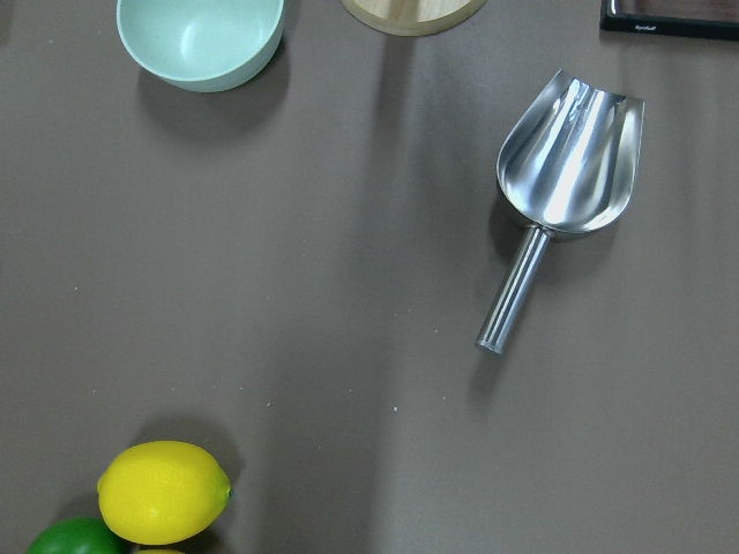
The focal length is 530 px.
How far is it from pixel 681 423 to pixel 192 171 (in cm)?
43.0

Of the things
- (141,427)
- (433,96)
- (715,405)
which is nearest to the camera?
(715,405)

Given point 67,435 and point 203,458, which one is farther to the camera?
point 67,435

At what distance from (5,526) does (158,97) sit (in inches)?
14.58

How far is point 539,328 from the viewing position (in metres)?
0.407

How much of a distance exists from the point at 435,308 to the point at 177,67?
11.77 inches

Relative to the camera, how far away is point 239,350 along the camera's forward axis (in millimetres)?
423

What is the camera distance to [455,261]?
0.421 meters

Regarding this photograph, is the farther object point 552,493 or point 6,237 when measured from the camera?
point 6,237

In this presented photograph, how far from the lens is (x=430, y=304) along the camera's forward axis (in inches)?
16.42

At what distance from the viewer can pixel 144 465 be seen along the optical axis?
0.358 m

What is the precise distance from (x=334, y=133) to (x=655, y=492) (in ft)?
1.205

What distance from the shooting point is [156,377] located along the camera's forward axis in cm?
42.4

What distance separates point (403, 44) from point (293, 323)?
25.6 centimetres

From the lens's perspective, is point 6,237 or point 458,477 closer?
point 458,477

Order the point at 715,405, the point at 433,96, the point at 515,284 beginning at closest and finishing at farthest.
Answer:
the point at 515,284 → the point at 715,405 → the point at 433,96

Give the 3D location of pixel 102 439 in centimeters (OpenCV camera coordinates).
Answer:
(-21.1, 12.9, 41.9)

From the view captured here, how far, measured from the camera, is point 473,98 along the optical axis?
1.458 feet

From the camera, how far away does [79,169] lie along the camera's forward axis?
46.3 centimetres

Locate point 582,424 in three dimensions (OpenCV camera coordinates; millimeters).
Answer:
(155, 109, 392)

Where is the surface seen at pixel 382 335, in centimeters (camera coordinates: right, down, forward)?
(0.9, 4.7, 41.6)

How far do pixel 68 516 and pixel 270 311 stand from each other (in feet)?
0.724

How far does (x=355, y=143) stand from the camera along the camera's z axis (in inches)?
17.56
